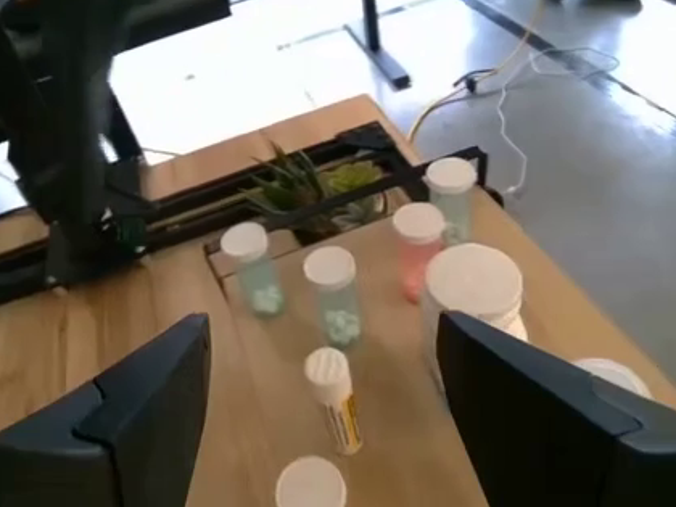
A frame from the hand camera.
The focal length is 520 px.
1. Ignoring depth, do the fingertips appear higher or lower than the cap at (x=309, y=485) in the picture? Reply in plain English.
The fingertips are higher in the picture.
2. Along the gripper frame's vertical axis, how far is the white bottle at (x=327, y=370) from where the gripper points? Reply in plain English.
The up/down move of the end effector in its own frame that lines it up with the white bottle at (x=327, y=370) is 69 mm down.
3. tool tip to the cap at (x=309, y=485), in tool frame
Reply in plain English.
The three-part move needed to put the fingertips on the cap at (x=309, y=485) is 0 mm to the left, 97 mm down and 55 mm forward.
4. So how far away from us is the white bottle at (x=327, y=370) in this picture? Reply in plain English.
In camera coordinates, the white bottle at (x=327, y=370) has a depth of 216 mm.
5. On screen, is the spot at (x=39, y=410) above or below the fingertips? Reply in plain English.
The spot at (x=39, y=410) appears below the fingertips in the camera image.
